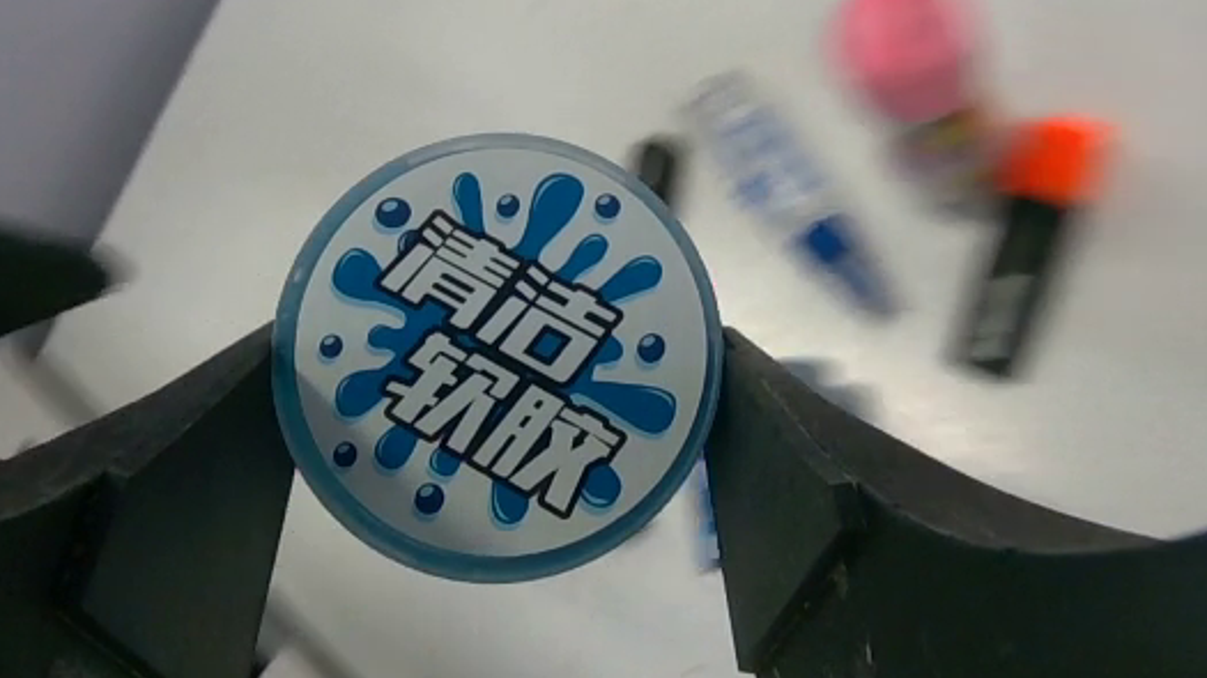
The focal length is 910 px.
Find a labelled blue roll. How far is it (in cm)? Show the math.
Pixel: (497, 357)
Edge pixels: (497, 134), (497, 582)
Size in the image = 582 − 134 = 448 px
Actual size ≈ 6.0 cm
Depth = focal length × actual size ÷ size in the image = 910 × 6.0 ÷ 448 = 12.2 cm
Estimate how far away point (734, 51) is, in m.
0.451
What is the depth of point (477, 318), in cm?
12.1
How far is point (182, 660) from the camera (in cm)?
9.6
